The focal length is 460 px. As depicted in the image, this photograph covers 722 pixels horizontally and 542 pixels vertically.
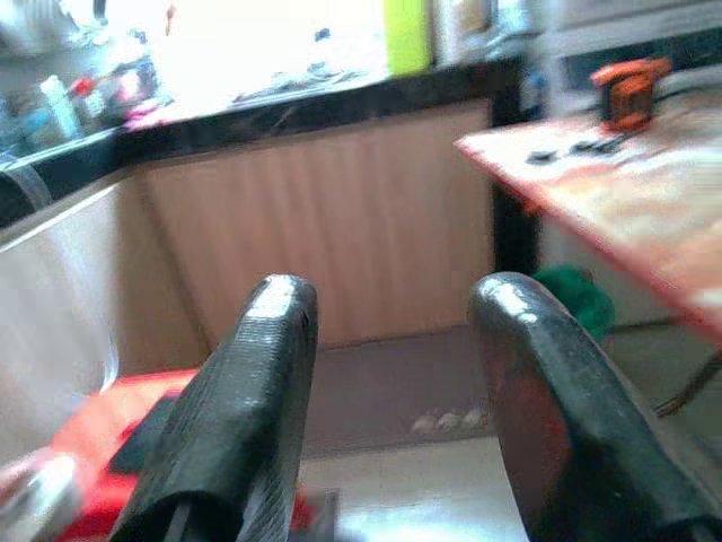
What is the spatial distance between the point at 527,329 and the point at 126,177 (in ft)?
4.183

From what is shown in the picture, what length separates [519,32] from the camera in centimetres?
115.5

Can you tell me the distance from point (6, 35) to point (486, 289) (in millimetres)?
1708

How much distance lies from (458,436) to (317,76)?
1.118 meters

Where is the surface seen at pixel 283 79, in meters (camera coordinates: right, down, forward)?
(-0.259, -0.588, 1.422)

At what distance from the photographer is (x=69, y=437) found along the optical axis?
26.19 inches

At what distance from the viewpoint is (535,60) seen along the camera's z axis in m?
1.112

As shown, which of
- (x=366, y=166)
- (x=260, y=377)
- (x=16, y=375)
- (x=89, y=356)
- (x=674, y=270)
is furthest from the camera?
(x=366, y=166)

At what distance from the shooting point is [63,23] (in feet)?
4.171

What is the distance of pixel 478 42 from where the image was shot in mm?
1166

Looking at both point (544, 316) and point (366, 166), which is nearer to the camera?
point (544, 316)

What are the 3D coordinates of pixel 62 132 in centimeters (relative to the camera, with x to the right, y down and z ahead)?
(-86.4, -38.3, 128.4)

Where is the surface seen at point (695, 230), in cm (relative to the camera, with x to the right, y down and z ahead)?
(27.6, -3.1, 38.2)

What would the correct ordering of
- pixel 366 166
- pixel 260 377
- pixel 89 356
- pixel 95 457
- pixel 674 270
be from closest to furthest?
pixel 260 377 → pixel 674 270 → pixel 95 457 → pixel 89 356 → pixel 366 166

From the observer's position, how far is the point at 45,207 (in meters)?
0.872

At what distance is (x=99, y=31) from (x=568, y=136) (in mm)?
1330

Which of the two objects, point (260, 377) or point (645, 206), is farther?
point (645, 206)

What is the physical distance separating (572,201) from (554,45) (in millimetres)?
704

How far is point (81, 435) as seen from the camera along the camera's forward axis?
0.666 metres

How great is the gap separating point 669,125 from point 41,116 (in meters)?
1.541

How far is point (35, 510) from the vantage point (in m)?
0.361

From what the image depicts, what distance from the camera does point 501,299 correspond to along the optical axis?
0.089 m
